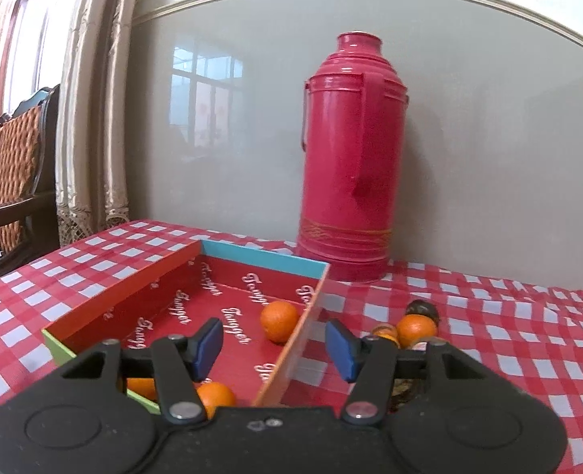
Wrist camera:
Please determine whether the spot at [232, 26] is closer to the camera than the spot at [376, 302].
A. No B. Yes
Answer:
A. No
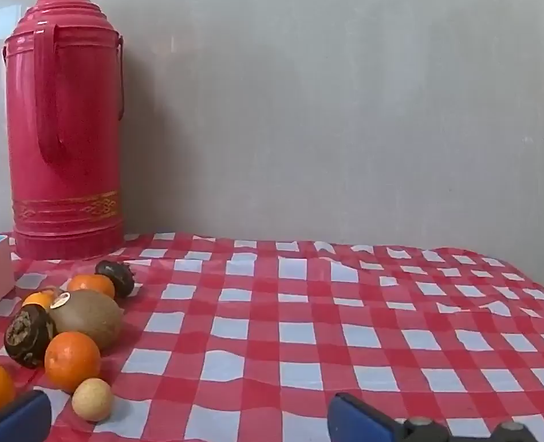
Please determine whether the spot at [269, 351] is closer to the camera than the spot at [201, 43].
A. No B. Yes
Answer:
B. Yes
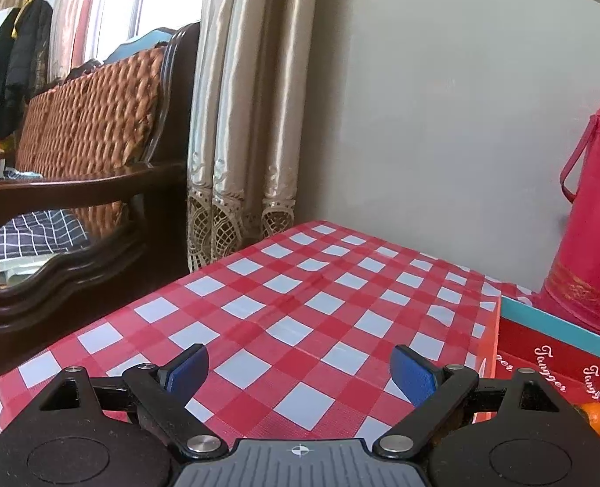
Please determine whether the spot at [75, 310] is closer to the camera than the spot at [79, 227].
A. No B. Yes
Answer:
B. Yes
